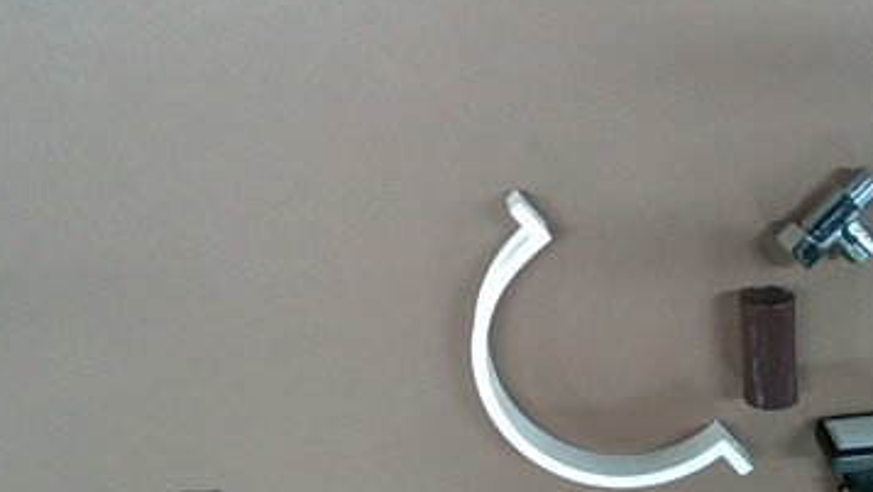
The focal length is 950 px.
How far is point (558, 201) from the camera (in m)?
0.505
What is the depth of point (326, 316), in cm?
51.5
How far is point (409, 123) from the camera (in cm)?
49.2
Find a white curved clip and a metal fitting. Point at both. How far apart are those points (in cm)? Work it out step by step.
White curved clip: pixel (668, 463), depth ≈ 52.5 cm
Metal fitting: pixel (832, 228), depth ≈ 49.2 cm
Difference across the image ≈ 15.5 cm
Depth difference = 52.5 - 49.2 = 3.3 cm
Total distance = √(difference across the image² + depth difference²) = √(15.5² + 3.3²) = 15.8 cm
